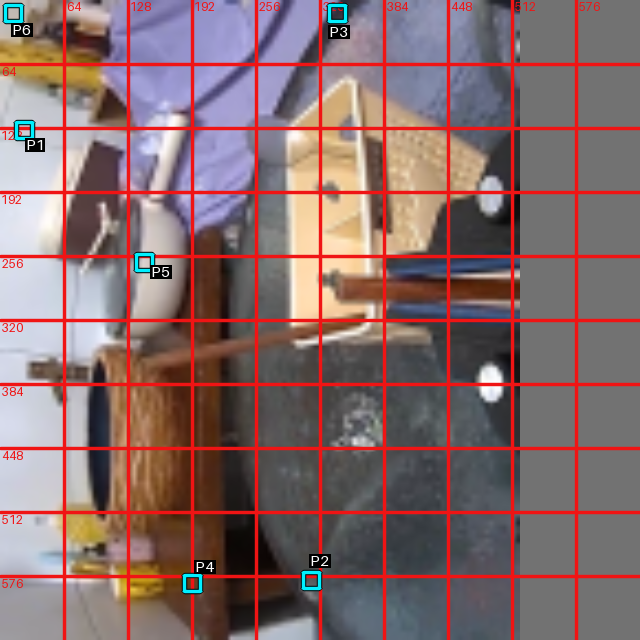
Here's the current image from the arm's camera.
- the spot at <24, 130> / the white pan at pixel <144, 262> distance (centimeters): 76.0
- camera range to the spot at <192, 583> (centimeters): 83.4
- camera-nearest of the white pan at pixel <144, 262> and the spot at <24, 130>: white pan at pixel <144, 262>
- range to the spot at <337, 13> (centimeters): 53.7
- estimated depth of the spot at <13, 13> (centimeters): 103.5
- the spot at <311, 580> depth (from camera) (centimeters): 49.7
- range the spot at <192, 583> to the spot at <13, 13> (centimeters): 147.7
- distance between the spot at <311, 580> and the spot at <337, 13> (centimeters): 69.8
